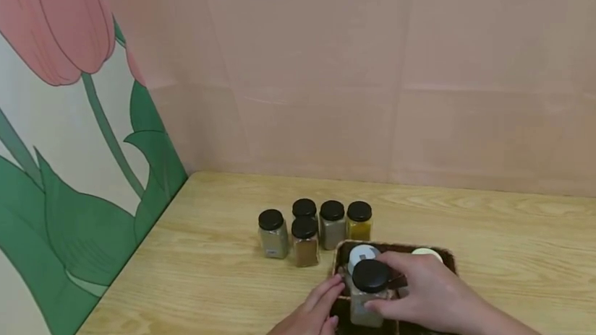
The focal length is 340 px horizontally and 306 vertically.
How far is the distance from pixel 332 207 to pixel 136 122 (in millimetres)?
417

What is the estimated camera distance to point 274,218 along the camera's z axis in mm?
610

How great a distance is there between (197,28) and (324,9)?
0.741ft

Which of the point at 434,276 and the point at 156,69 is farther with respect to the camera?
the point at 156,69

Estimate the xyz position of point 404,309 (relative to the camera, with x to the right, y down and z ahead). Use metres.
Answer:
(0.115, 0.168, 0.375)

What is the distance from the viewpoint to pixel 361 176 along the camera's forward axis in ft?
2.639

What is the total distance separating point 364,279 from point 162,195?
1.762 ft

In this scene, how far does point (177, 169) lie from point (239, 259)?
12.24 inches

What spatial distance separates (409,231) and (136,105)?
0.602m

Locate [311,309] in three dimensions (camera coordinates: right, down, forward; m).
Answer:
(0.020, 0.212, 0.482)

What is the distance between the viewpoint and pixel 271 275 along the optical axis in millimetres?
636

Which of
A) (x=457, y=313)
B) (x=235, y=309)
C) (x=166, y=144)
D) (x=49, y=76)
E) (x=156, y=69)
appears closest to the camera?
(x=457, y=313)

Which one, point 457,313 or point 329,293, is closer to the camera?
point 457,313

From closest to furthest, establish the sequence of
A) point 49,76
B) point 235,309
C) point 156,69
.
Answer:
point 49,76
point 235,309
point 156,69

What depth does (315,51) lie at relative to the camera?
590mm

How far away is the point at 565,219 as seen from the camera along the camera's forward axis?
2.234 feet

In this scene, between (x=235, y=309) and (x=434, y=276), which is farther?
(x=235, y=309)

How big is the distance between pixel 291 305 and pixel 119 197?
14.75 inches

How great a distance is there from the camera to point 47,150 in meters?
0.498

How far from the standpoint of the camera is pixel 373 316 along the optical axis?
1.449 ft

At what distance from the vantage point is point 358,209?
60.8cm

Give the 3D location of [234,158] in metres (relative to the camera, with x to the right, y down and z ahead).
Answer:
(-0.151, -0.026, 0.830)

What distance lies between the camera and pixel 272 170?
841 mm
